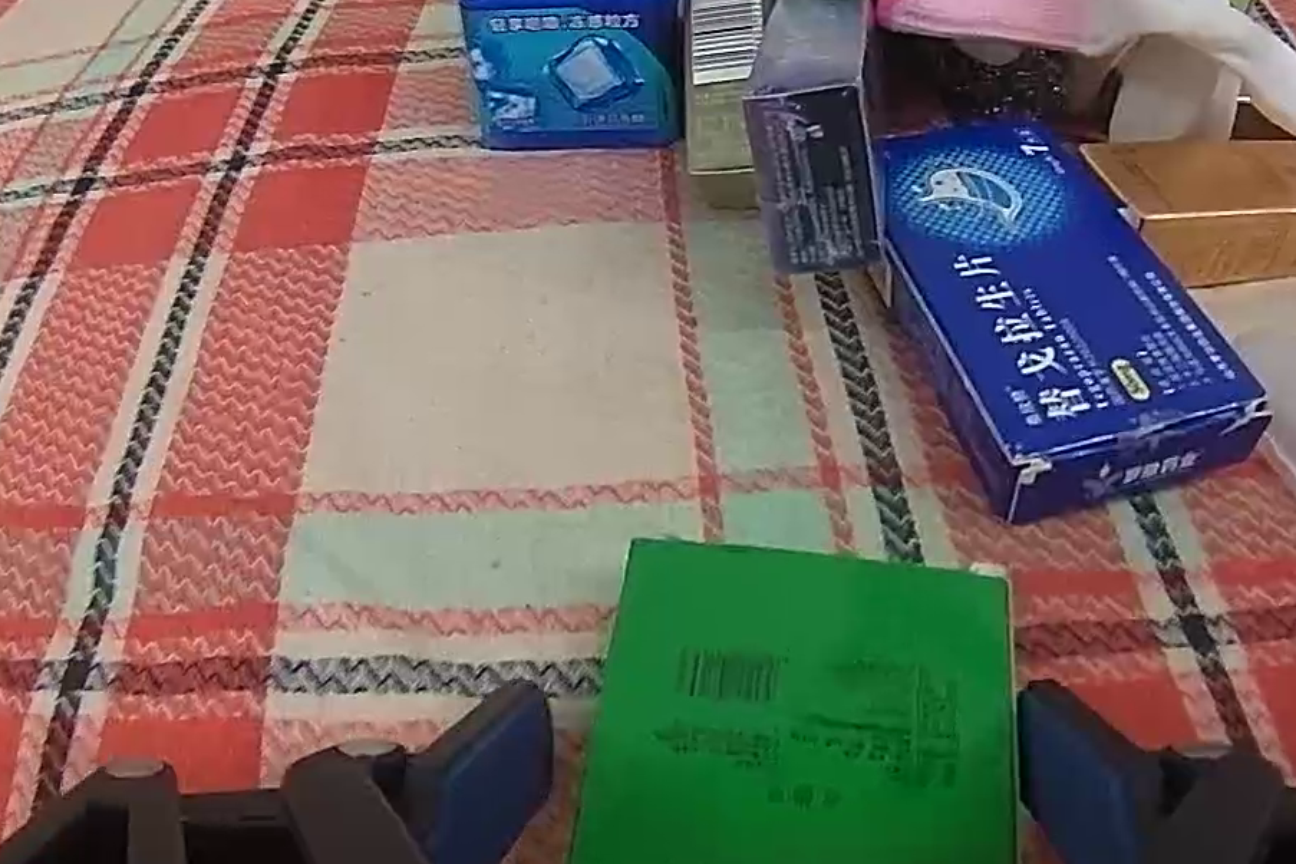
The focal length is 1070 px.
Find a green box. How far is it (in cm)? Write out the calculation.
Pixel: (800, 787)
Edges: (591, 738), (1015, 783)
Span in pixels = √((1015 - 591)² + (783 - 738)²) = 426 px
Physical span ≈ 5.6 cm
Depth = focal length · physical span / span in pixels = 1070 · 5.6 / 426 = 14.1 cm
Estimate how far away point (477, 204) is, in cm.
25.2
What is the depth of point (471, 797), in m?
0.112
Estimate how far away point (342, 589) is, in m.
0.175
